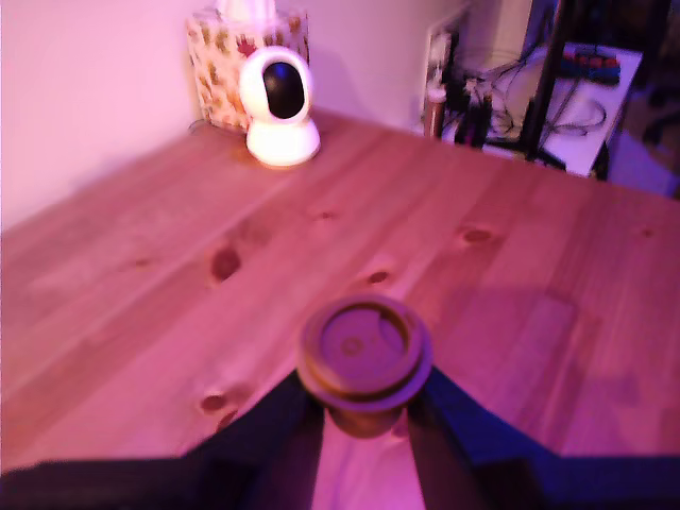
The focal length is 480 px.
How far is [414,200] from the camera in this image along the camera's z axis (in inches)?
19.41

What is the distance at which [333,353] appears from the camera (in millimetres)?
100

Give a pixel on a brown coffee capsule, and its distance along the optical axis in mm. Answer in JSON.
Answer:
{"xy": [363, 356], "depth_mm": 98}

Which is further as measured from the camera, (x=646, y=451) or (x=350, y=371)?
(x=646, y=451)

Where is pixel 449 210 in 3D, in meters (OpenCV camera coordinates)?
(0.106, -0.048, 0.477)

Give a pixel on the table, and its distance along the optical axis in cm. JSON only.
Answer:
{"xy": [160, 276], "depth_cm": 41.4}

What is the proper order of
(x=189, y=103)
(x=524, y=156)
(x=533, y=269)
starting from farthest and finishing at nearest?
(x=524, y=156), (x=189, y=103), (x=533, y=269)

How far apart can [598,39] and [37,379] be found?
240.5 cm

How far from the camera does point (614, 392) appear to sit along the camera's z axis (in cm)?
32.1

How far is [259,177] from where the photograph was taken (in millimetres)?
531

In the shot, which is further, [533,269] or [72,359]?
[533,269]

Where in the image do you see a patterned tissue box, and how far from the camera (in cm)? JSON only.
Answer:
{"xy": [228, 64], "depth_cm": 56.6}

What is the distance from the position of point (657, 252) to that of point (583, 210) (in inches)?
2.96

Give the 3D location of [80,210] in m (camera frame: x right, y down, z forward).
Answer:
(-0.267, -0.049, 0.490)

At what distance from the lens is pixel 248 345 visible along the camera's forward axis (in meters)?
0.356

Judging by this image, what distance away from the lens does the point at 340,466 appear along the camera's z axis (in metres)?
0.287

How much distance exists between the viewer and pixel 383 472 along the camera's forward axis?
11.20 inches

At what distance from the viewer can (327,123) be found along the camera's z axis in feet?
2.056

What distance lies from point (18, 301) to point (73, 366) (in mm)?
98

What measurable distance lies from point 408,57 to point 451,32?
220 millimetres
